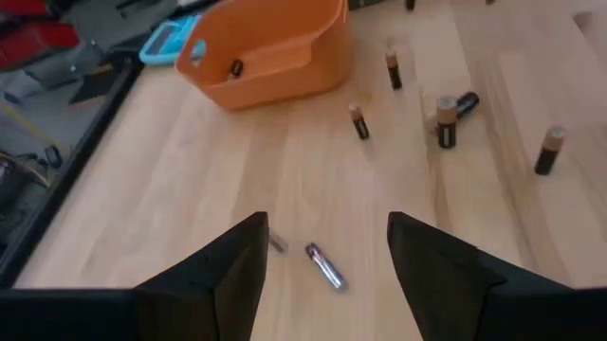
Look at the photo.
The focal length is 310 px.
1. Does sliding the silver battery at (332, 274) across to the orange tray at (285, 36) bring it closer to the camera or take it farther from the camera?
farther
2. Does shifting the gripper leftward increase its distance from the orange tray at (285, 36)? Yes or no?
no
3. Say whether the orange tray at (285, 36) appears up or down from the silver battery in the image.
up
